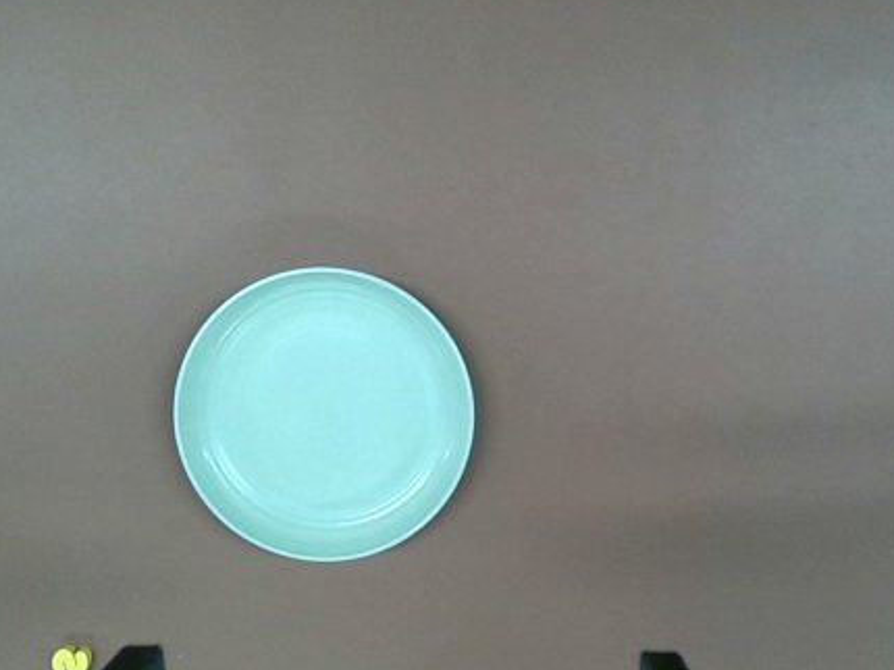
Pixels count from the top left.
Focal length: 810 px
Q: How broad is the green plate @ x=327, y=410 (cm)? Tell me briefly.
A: In reality, the green plate @ x=327, y=410 is 20.0 centimetres wide.
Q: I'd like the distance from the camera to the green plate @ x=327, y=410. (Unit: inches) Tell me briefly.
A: The camera sees the green plate @ x=327, y=410 at a depth of 21.8 inches.
